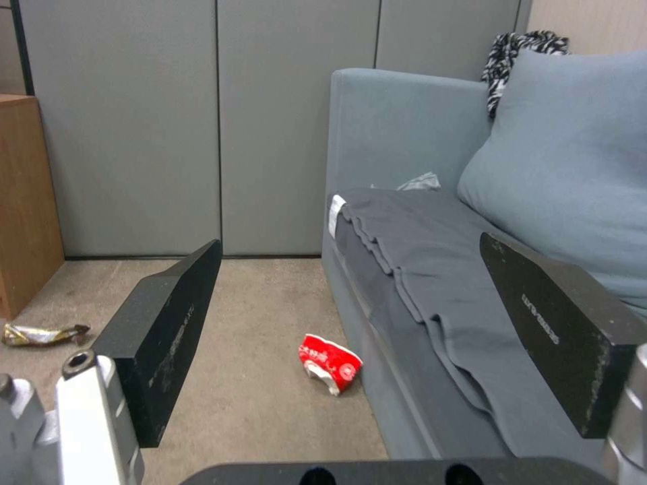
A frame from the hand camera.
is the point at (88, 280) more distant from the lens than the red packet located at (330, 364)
Yes.
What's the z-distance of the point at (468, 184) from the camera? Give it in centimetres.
95 centimetres.
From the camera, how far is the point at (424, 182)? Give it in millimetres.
1192 millimetres.
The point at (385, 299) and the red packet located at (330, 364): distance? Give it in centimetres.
32 centimetres.
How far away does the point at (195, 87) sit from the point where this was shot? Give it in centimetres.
110 centimetres.
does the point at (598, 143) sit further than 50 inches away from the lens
No.
